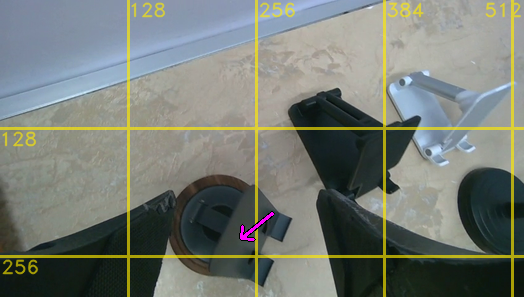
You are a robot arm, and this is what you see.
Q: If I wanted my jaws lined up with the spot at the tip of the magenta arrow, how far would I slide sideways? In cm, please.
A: About 1.1 centimetres to the left, I think.
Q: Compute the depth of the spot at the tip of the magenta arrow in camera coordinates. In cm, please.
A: The depth is 19.7 centimetres.
